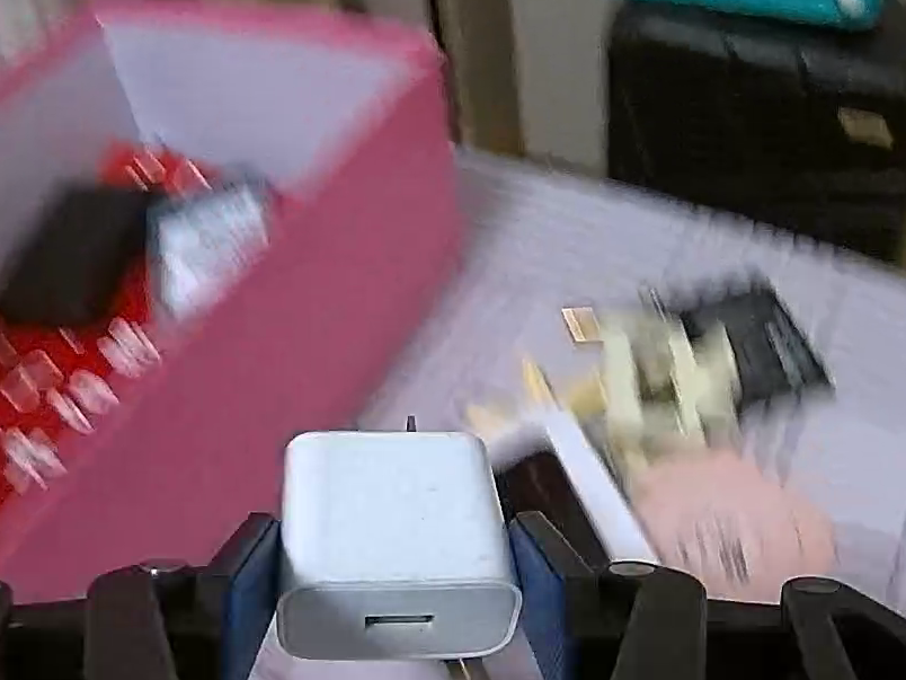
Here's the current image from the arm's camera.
Suppose wrapping paper unrolled sideways across the frame reached the black card at pixel (x=773, y=341) first and the white USB charger second. Which edge, right or left, did it start at? Answer: right
Would choosing the black card at pixel (x=773, y=341) be an error if the request was for whichever of the black card at pixel (x=773, y=341) and the white USB charger is further left in the image? Answer: yes
To crop the black card at pixel (x=773, y=341) out of the photo while keeping the white USB charger, which edge should you trim from: bottom or top? Answer: top
